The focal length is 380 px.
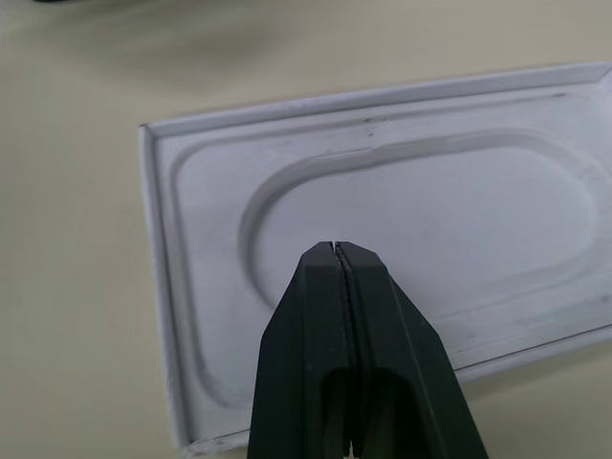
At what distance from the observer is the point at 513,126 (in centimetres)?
14.0

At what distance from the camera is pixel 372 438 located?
0.205ft

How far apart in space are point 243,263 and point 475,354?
0.071 meters

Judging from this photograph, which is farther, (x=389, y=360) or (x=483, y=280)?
(x=483, y=280)

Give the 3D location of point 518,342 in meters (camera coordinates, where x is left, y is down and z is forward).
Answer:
(-0.064, 0.033, 0.109)

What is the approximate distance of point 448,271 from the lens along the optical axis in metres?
0.118

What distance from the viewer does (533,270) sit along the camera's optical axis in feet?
0.400

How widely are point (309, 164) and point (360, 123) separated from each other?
0.082ft

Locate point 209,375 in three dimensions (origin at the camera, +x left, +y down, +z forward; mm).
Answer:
(24, 38, 97)

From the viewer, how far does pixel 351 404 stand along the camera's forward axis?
0.199 feet

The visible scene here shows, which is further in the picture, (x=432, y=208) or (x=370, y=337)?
(x=432, y=208)

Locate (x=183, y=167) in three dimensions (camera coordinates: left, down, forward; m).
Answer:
(0.038, -0.020, 0.121)

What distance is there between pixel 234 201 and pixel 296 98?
1.76 inches

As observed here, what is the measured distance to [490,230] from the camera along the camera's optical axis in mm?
125

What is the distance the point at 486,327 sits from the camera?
0.363 feet

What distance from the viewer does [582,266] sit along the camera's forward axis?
12.1 centimetres

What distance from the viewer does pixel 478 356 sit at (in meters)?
0.105

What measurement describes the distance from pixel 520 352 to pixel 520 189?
0.057 m

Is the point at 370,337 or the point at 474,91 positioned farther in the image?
the point at 474,91

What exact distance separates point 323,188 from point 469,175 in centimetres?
5.3
